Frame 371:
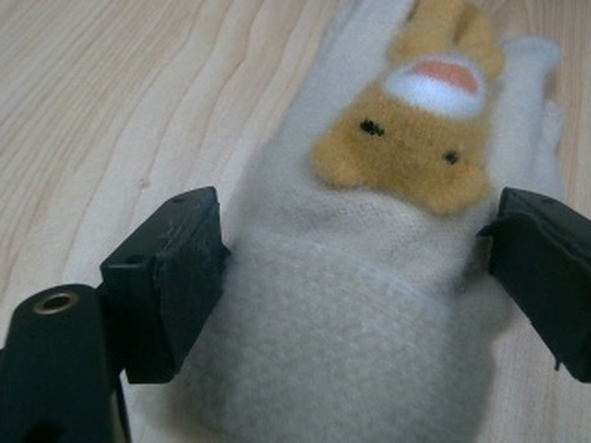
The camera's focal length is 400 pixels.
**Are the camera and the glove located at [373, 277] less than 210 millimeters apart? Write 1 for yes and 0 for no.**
1

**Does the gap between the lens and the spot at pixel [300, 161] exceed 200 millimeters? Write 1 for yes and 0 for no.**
0

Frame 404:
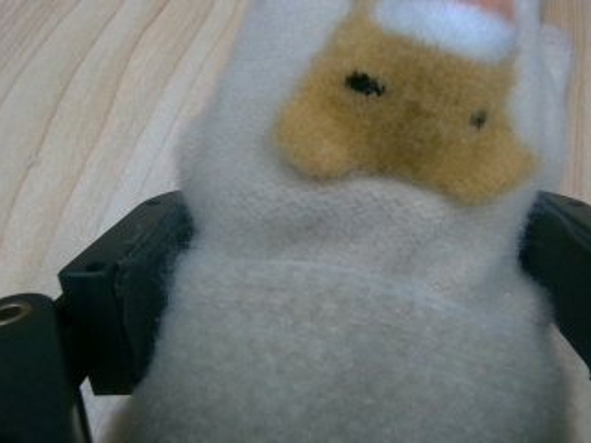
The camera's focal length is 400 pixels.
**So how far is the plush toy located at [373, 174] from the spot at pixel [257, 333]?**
Around 33 millimeters

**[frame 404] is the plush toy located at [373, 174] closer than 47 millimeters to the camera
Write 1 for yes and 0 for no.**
0

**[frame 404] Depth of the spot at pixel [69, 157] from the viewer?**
Around 117 millimeters

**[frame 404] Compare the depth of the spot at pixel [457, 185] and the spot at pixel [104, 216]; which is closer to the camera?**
The spot at pixel [457, 185]

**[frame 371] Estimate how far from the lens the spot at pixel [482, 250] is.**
Around 86 millimeters

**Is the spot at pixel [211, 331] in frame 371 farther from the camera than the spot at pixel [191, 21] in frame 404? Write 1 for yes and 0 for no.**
0

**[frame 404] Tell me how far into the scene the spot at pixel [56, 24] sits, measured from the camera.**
Around 140 millimeters

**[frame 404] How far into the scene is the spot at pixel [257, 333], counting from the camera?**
Around 64 millimeters

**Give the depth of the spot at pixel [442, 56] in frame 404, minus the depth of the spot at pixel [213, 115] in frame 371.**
-99 millimeters

